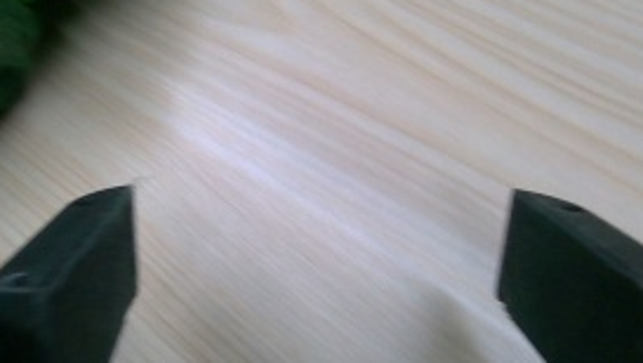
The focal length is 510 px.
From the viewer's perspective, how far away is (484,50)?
16.0 cm

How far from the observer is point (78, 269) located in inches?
2.58

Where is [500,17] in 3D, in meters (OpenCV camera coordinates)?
(0.056, -0.052, 0.167)

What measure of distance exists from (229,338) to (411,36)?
105 millimetres

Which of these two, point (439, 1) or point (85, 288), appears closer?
point (85, 288)

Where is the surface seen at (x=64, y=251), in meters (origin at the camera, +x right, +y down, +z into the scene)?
(-0.035, 0.009, 0.066)

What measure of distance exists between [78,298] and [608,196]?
0.128 m

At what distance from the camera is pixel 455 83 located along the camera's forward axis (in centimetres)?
15.4

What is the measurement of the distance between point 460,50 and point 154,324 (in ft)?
0.384

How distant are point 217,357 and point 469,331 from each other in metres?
0.057

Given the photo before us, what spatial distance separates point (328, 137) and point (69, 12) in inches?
3.86

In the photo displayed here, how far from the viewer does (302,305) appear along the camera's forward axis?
120 millimetres

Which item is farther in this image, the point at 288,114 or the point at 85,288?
the point at 288,114

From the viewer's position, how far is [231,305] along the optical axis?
0.391 ft

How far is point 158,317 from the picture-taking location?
0.382 feet

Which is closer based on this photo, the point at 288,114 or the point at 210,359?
the point at 210,359

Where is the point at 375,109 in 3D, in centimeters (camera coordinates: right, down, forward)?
(1.5, -2.0, 14.8)

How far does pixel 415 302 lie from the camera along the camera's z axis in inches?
4.80

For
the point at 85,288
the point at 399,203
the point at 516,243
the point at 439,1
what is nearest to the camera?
the point at 85,288

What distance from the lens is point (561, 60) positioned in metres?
0.159

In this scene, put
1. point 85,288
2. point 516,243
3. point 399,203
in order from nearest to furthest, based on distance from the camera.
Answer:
1. point 85,288
2. point 516,243
3. point 399,203

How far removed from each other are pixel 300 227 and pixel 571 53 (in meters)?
0.099

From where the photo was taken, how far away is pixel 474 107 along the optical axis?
15.0 centimetres
